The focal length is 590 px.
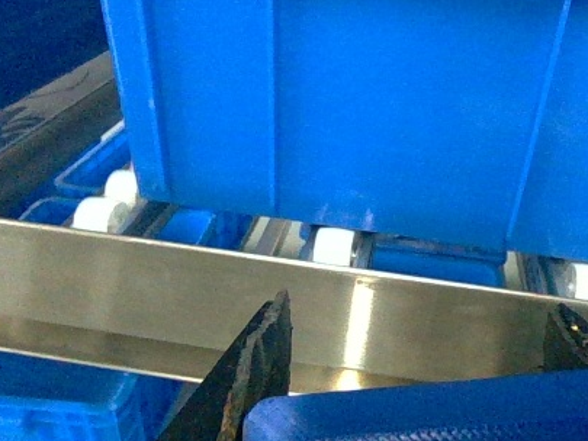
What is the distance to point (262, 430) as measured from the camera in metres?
0.07

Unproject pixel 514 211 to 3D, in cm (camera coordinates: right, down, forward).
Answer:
(11.5, -0.5, 29.6)

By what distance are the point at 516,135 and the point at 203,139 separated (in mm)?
163

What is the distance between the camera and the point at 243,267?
0.32 metres

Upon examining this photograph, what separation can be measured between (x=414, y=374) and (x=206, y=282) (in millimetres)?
121

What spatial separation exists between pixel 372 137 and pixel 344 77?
0.03m

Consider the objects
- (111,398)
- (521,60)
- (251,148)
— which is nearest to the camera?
(521,60)

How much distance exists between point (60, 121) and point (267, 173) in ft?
0.58

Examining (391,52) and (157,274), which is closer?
(391,52)

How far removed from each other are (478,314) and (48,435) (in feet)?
2.11

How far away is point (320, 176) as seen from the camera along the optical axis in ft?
1.04

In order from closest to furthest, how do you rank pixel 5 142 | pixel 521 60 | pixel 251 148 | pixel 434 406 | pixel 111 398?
pixel 434 406, pixel 521 60, pixel 251 148, pixel 5 142, pixel 111 398

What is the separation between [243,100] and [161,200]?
0.08m

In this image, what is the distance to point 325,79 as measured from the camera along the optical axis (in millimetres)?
284

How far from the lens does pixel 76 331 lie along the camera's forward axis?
0.35 m

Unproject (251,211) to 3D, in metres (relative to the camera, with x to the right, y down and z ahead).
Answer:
(-0.023, -0.005, 0.341)

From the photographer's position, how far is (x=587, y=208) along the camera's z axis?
290 millimetres

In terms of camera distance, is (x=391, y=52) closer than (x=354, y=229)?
Yes

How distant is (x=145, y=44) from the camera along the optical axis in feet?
0.97

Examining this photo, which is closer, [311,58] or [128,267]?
[311,58]

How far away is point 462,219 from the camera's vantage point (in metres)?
0.31

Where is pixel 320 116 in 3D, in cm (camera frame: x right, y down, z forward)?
(1.4, -5.3, 29.7)

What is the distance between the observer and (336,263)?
0.31 meters
